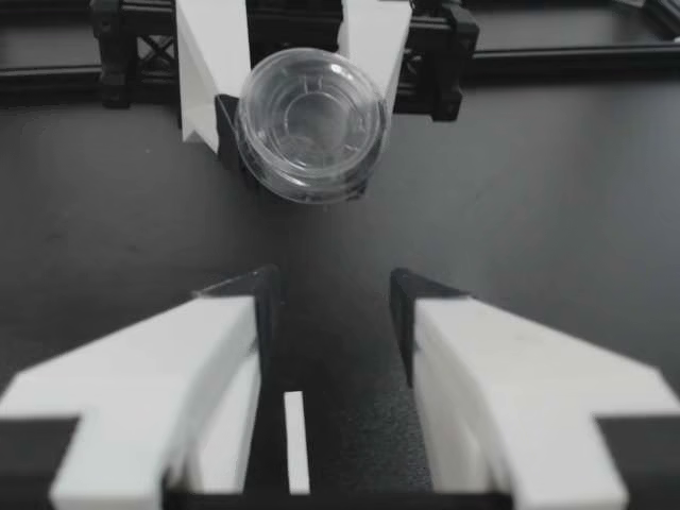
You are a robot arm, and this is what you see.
Give me the depth of the spot at pixel (386, 326). Give it in millimetres. Reply in plain English. -> Roughly 382 mm from the viewpoint.
Quick one: depth of the spot at pixel (480, 286) (millimetres)? Reply in plain English. -> Roughly 407 mm from the viewpoint.
How far does the spot at pixel (289, 217) lie from the point of view of this shot (millimetres)? Reply in plain English. -> Estimated at 451 mm.
Based on this photo, what's the distance between the spot at pixel (218, 272) and the spot at pixel (386, 326) (millimetres)? Reply in plain English. -> Roughly 109 mm in a straight line.
Hey, which is nearer the camera, the spot at pixel (218, 272) or the spot at pixel (591, 72)? Reply in plain English. -> The spot at pixel (218, 272) is closer to the camera.
Judging from the image, how far is the spot at pixel (307, 215) from the spot at pixel (289, 217) (millimetres)? Reply in plain English. -> Somewhere around 12 mm.
Checking: how far is the spot at pixel (307, 215) from my camera right now (millimetres)? Reply in plain English. -> Its depth is about 453 mm.
